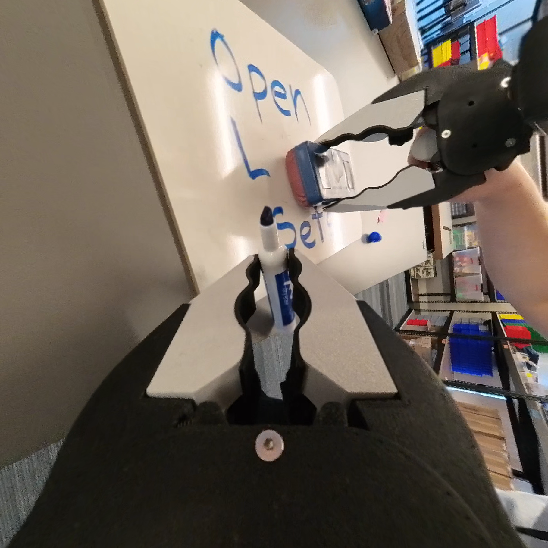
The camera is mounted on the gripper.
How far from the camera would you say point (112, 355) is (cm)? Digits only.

11.3

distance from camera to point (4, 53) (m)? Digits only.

0.094

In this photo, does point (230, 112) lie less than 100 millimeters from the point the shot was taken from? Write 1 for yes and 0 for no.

0

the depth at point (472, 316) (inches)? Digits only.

144.9

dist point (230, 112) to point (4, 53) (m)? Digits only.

0.118

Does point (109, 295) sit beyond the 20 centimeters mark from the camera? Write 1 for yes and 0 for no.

0

